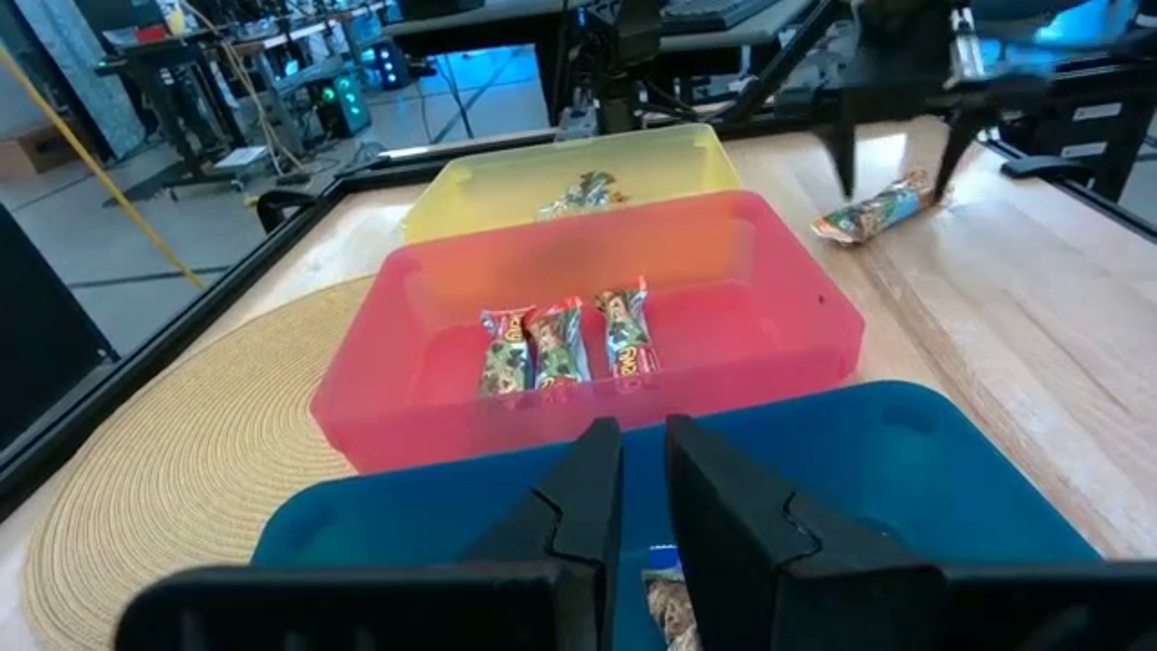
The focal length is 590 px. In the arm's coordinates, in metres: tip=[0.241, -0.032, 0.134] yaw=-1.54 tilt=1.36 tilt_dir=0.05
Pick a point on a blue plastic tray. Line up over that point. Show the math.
Blue plastic tray: pixel (874, 443)
Going straight down, the gripper lands: below the image
Offset right in the image ≈ 0.092 m
Offset up in the image ≈ 0.087 m
Image right, in the arm's axes = (cos(yaw), sin(yaw)) = (cos(-1.54), sin(-1.54)) = (0.031, -1.000)
Image up, in the arm's axes = (-sin(yaw), cos(yaw)) = (1.000, 0.031)
Move = offset right · image right + offset up · image up = 0.092 · (0.031, -1.000) + 0.087 · (1.000, 0.031) = (0.090, -0.089) m
Goal = tip + move = (0.241, -0.032) + (0.090, -0.089) = (0.331, -0.121) m
Length of the move = √(0.090² + (-0.089)²) = 0.127 m
Lined up to begin with (within 0.02 m)? 0.127 ≥ 0.02, so no
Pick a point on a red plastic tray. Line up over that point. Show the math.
Red plastic tray: pixel (752, 319)
Going straight down, the gripper lands: below the image
Offset right in the image ≈ 0.086 m
Offset up in the image ≈ 0.253 m
Image right, in the arm's axes = (cos(yaw), sin(yaw)) = (cos(-1.54), sin(-1.54)) = (0.031, -1.000)
Image up, in the arm's axes = (-sin(yaw), cos(yaw)) = (1.000, 0.031)
Move = offset right · image right + offset up · image up = 0.086 · (0.031, -1.000) + 0.253 · (1.000, 0.031) = (0.256, -0.078) m
Goal = tip + move = (0.241, -0.032) + (0.256, -0.078) = (0.497, -0.110) m
Length of the move = √(0.256² + (-0.078)²) = 0.268 m
Lined up to begin with (within 0.02 m)? 0.268 ≥ 0.02, so no
